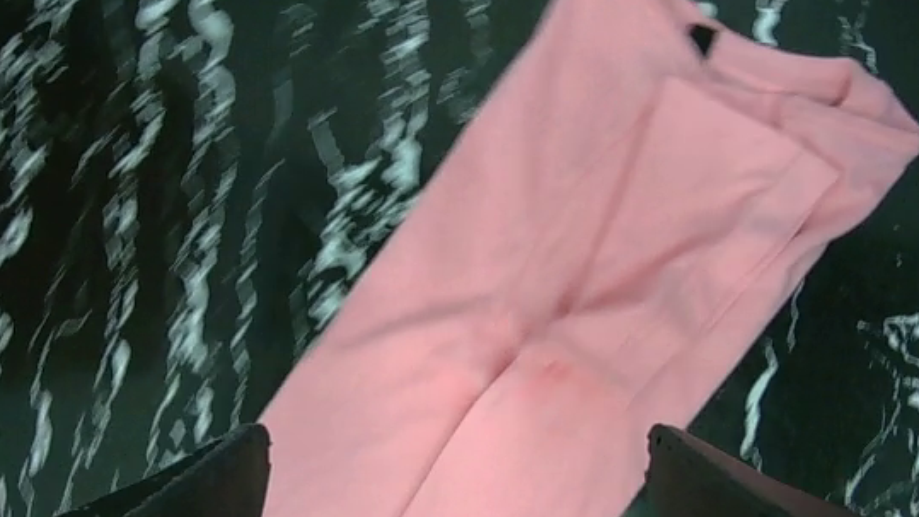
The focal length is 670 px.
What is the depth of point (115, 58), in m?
0.454
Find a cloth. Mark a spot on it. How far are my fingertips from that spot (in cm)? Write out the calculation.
Where the fingertips would meet: at (452, 440), depth ~ 14.9 cm
Cloth: at (641, 193), depth ~ 37.4 cm
Forward = object depth - fingertip depth = 37.4 - 14.9 = 22.5 cm
Right of the fingertips ~ 10.4 cm
Down from the fingertips ~ -10.9 cm
Straight-line distance = sqrt(forward**2 + right**2 + down**2) = sqrt(22.5**2 + 10.4**2 + (-10.9)**2) = 27.1 cm
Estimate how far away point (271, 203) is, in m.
0.431
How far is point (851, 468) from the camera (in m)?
0.362
